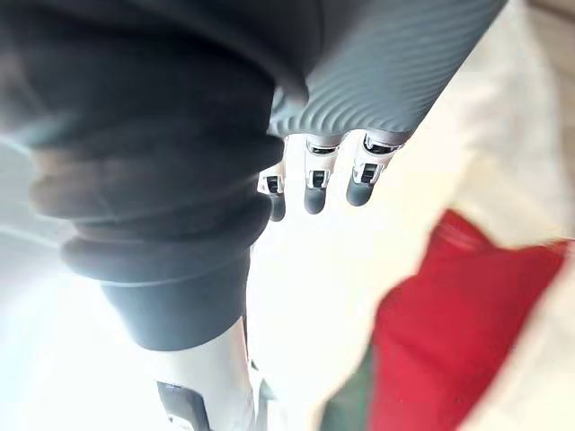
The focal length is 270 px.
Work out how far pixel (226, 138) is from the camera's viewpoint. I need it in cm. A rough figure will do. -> 5 cm.
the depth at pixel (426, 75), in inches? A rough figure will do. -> 3 in.
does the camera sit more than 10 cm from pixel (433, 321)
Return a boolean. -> True
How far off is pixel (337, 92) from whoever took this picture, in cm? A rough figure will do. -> 7 cm.
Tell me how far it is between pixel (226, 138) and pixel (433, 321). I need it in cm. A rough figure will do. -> 22 cm.
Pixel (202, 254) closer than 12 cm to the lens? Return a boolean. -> True
